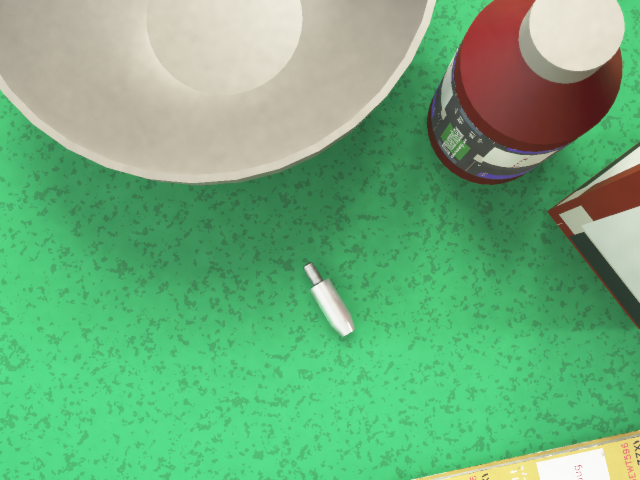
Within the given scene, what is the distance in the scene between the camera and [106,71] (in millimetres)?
351

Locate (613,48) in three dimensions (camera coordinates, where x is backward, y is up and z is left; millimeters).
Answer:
(-238, 60, -92)

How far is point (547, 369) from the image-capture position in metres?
0.354

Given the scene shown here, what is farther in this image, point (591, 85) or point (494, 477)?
point (494, 477)

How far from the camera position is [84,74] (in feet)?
1.121

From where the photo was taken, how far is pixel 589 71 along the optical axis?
24.0cm

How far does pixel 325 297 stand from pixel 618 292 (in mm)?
134

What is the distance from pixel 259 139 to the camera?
0.342 m

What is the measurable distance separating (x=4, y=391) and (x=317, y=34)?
224 mm

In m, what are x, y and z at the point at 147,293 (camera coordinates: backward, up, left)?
(-0.357, -0.025, 0.081)

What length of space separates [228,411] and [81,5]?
7.89 inches

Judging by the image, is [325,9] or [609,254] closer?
[609,254]

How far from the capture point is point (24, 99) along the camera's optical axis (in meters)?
0.289

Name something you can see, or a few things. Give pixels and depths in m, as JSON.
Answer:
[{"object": "plug", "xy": [329, 301], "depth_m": 0.346}]

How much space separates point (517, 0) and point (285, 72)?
0.128 m

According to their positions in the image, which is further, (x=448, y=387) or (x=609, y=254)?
(x=448, y=387)

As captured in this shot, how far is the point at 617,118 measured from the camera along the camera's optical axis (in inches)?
14.36

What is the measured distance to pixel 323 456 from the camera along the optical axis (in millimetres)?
350
